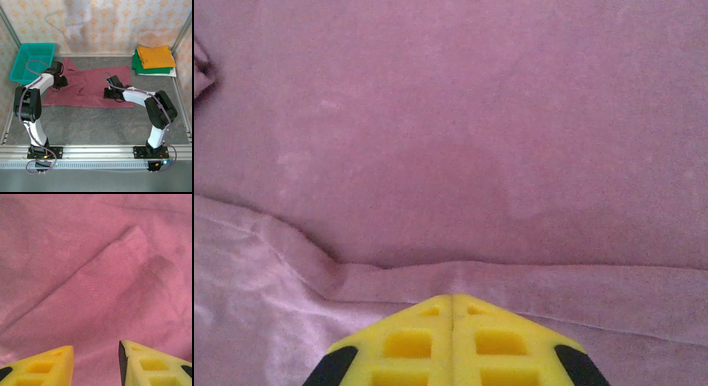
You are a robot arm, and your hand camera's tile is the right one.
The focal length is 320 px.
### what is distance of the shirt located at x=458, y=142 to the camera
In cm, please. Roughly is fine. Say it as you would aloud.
Thirteen centimetres

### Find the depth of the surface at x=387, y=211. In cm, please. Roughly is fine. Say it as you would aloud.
Fourteen centimetres

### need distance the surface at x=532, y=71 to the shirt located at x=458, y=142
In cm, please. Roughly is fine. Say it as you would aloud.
Four centimetres

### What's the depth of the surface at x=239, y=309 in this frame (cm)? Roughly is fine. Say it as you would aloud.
Sixteen centimetres

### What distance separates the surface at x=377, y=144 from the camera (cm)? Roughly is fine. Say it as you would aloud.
Fifteen centimetres

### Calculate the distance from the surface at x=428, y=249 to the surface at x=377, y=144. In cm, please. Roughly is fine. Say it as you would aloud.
Five centimetres

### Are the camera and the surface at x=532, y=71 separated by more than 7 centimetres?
Yes

